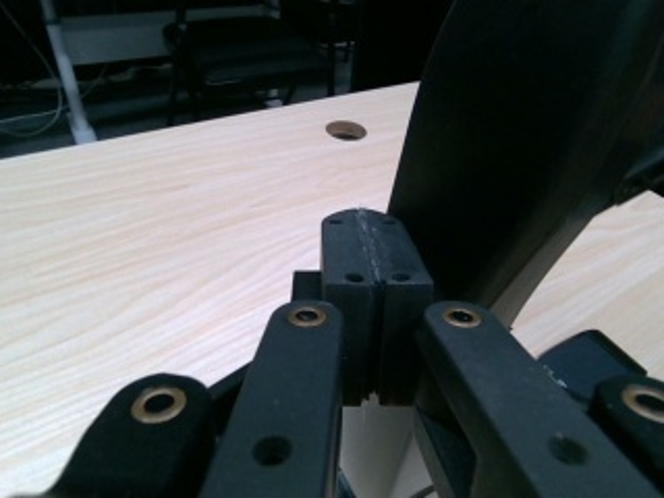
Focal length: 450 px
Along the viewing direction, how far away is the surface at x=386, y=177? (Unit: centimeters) 47.6 centimeters
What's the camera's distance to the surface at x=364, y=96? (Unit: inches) 24.4 inches
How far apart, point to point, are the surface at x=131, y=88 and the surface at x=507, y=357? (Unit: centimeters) 217.0 centimeters
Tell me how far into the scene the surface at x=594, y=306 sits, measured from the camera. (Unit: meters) 0.366 meters
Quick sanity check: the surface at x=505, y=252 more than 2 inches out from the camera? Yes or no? yes
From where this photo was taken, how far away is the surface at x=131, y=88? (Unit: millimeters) 1917 millimeters
